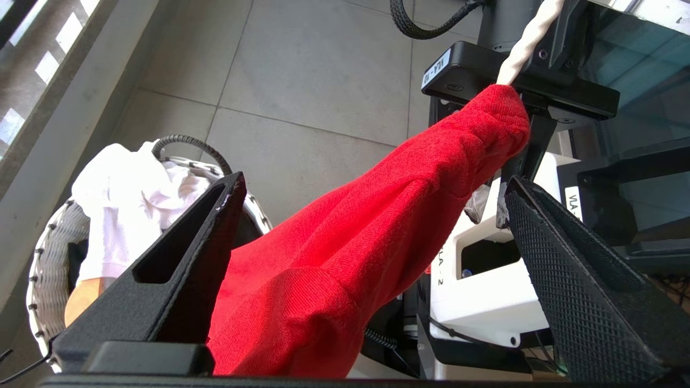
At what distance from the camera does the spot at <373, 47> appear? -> 129.1 centimetres
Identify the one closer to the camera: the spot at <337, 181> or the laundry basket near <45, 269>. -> the laundry basket near <45, 269>
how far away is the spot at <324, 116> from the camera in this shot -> 113.0 centimetres
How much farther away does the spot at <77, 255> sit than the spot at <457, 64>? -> 35.9 centimetres
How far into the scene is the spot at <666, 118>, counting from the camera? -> 121.8 centimetres
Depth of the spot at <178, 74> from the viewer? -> 105.8 centimetres
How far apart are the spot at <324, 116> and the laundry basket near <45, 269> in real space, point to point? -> 81.2 centimetres
